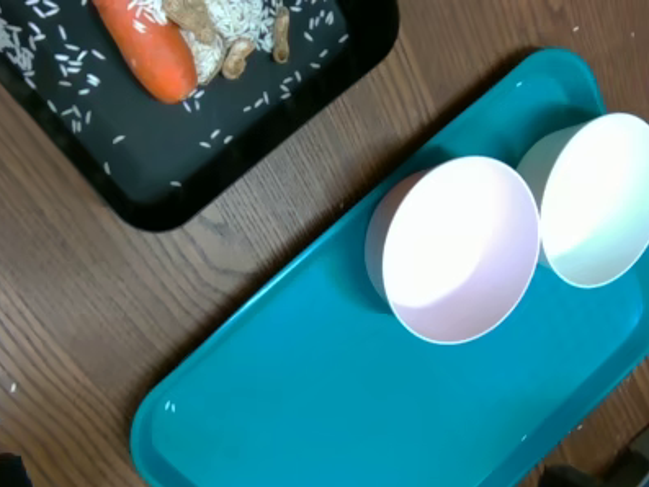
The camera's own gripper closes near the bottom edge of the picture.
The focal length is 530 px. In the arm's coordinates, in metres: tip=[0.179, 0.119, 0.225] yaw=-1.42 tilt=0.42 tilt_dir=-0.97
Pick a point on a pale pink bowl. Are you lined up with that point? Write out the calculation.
Pale pink bowl: at (452, 236)
Going straight down, the gripper lands at: (130, 246)
Gap right in the picture ~ 0.214 m
Gap up in the picture ~ -0.002 m
Picture right, in the arm's axes = (cos(yaw), sin(yaw)) = (cos(-1.42), sin(-1.42)) = (0.150, -0.989)
Picture up, in the arm's axes = (-sin(yaw), cos(yaw)) = (0.989, 0.150)
Move = gap right * picture right + gap up * picture up = 0.214 * (0.150, -0.989) + (-0.002) * (0.989, 0.150) = (0.030, -0.212) m
Goal = tip + move = (0.179, 0.119) + (0.030, -0.212) = (0.209, -0.093) m
Distance to move = sqrt(0.030**2 + (-0.212)**2) = 0.214 m
Lined up (within 0.02 m)? 0.214 >= 0.02, so no
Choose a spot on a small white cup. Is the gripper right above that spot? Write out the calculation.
Small white cup: at (594, 169)
Going straight down, the gripper lands at: (130, 246)
Gap right in the picture ~ 0.328 m
Gap up in the picture ~ 0.044 m
Picture right, in the arm's axes = (cos(yaw), sin(yaw)) = (cos(-1.42), sin(-1.42)) = (0.150, -0.989)
Picture up, in the arm's axes = (-sin(yaw), cos(yaw)) = (0.989, 0.150)
Move = gap right * picture right + gap up * picture up = 0.328 * (0.150, -0.989) + 0.044 * (0.989, 0.150) = (0.093, -0.318) m
Goal = tip + move = (0.179, 0.119) + (0.093, -0.318) = (0.272, -0.199) m
Distance to move = sqrt(0.093**2 + (-0.318)**2) = 0.331 m
Lined up (within 0.02 m)? 0.331 >= 0.02, so no
